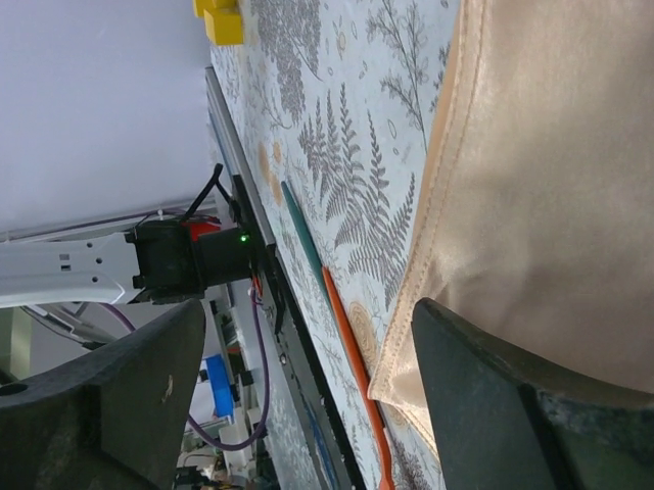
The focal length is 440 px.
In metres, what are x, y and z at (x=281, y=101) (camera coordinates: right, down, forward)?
(-0.034, -0.105, 0.323)

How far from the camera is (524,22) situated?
11.0cm

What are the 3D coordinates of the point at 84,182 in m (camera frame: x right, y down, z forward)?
(-0.412, -0.107, 0.732)

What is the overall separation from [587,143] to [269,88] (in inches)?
11.25

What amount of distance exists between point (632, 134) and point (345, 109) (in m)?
0.15

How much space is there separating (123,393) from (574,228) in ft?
0.35

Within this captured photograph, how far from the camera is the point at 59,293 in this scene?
1.266 ft

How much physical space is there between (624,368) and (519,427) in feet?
0.16

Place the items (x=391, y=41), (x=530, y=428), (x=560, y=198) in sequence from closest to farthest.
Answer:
(x=530, y=428), (x=560, y=198), (x=391, y=41)

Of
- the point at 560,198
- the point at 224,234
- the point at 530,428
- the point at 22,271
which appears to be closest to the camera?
the point at 530,428

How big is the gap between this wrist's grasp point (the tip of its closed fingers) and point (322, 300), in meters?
0.18

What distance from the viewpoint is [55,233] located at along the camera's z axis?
0.77 m

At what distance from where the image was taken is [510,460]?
0.251 ft

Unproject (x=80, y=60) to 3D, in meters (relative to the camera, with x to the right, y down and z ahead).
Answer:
(-0.332, -0.248, 0.579)

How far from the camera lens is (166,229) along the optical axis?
466 mm

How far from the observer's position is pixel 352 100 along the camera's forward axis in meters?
0.21

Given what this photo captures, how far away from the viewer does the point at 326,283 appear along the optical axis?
0.30 metres

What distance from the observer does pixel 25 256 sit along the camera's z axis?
369 mm

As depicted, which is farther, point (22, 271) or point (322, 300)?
point (22, 271)

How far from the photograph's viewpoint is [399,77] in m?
0.17

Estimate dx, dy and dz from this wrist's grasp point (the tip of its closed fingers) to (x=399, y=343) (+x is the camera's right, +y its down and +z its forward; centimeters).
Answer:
(3.7, 2.2, 4.0)

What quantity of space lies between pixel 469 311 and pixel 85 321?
2.978 feet

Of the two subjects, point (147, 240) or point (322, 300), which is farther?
point (147, 240)

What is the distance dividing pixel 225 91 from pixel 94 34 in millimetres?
198

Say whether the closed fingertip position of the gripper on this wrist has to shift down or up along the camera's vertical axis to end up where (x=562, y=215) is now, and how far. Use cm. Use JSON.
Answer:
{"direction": "up", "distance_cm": 2.7}

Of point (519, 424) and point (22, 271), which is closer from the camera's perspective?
point (519, 424)

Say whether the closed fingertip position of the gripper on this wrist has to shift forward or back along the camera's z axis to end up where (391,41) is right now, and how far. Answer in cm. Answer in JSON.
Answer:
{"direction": "forward", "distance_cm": 2.2}
